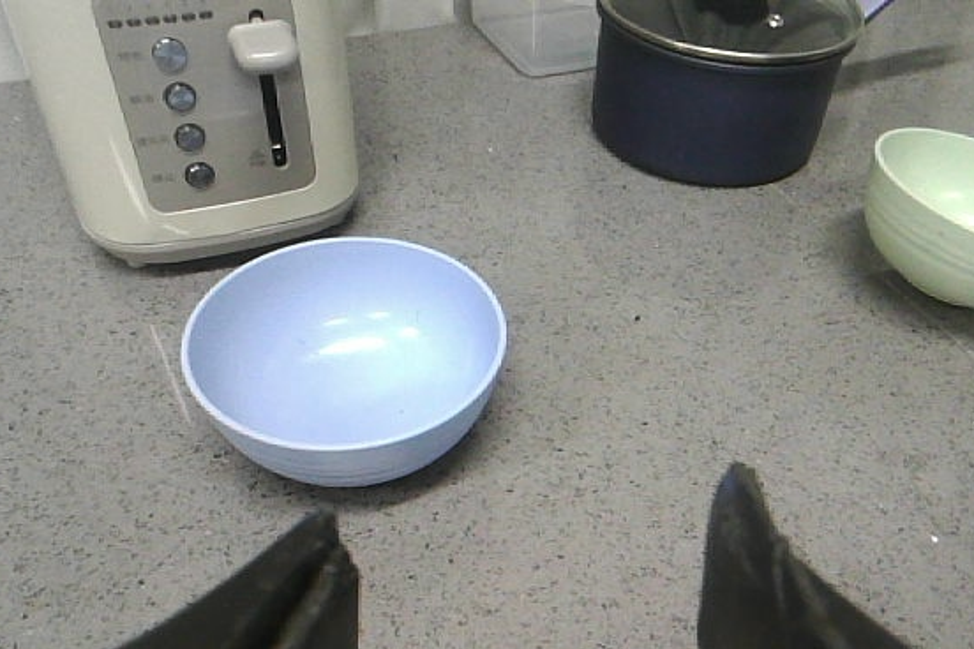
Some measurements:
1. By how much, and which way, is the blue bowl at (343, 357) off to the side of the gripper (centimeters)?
9.3 cm to the left
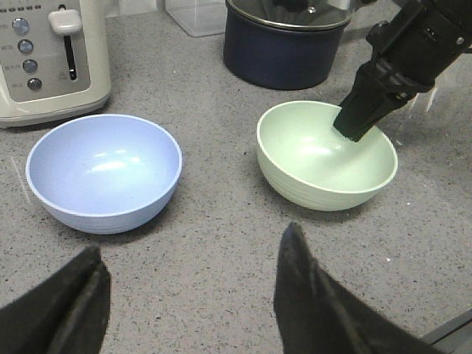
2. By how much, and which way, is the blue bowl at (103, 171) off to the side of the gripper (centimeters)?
9.3 cm to the left
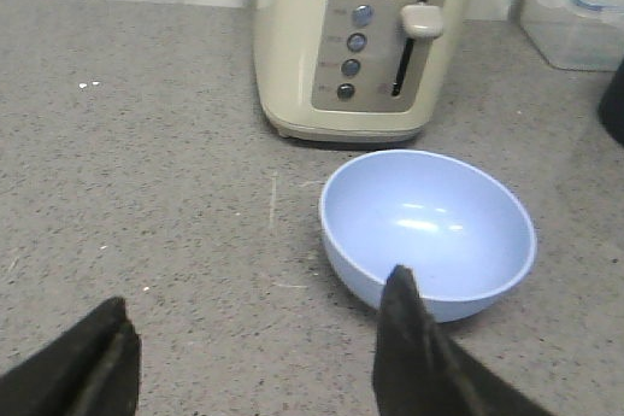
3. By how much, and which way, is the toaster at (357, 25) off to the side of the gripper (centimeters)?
6.6 cm to the right
